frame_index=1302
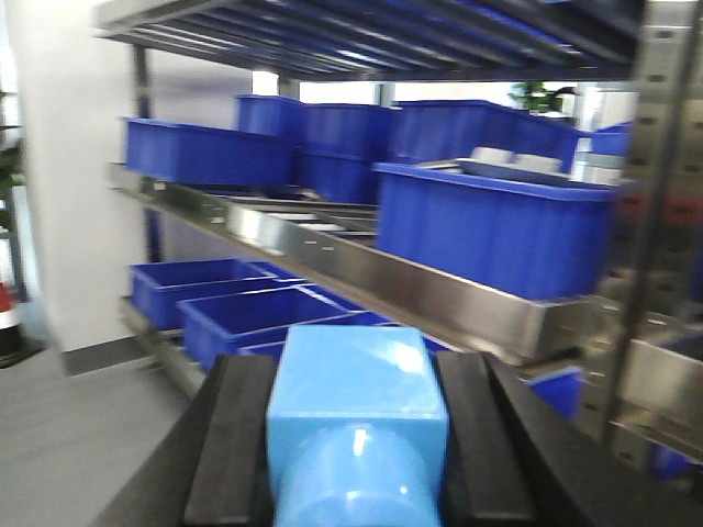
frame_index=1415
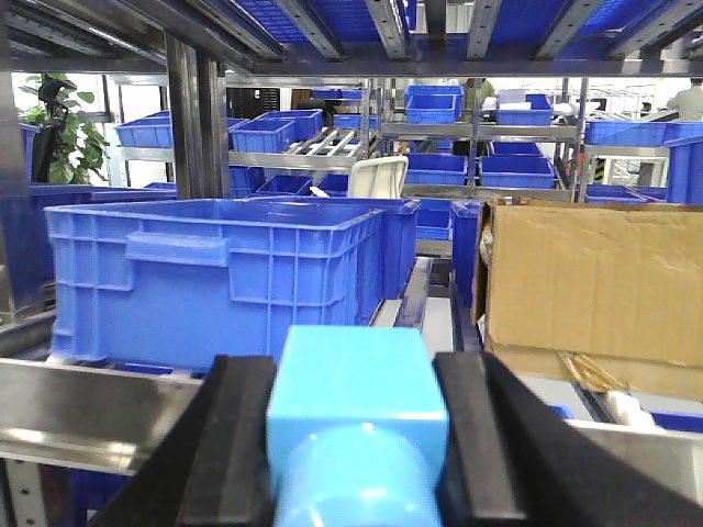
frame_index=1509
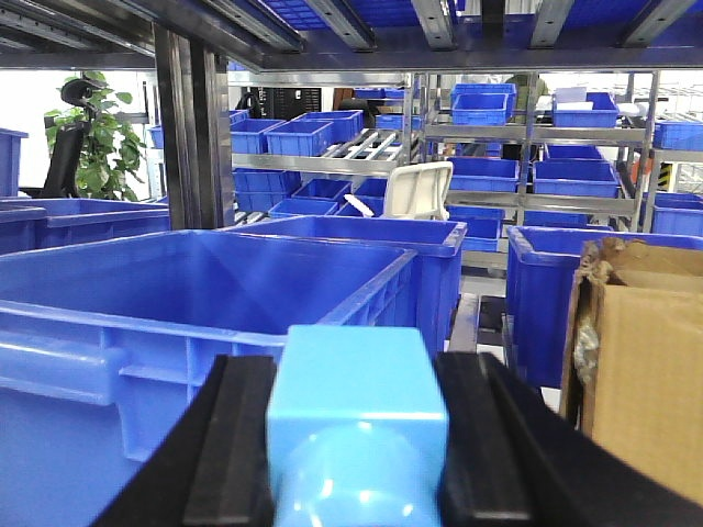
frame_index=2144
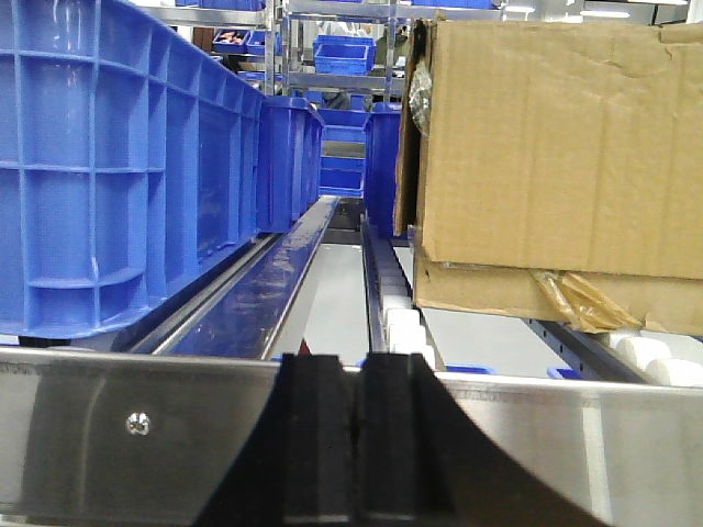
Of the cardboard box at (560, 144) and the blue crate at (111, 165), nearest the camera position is the blue crate.
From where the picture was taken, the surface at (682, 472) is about 0.216 m away.
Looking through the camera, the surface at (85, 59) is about 0.252 m away.
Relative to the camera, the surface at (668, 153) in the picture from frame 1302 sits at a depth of 0.684 m.
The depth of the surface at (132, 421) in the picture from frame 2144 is 0.203 m.
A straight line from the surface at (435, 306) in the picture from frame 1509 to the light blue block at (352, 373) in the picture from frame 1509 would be 0.601 m long.
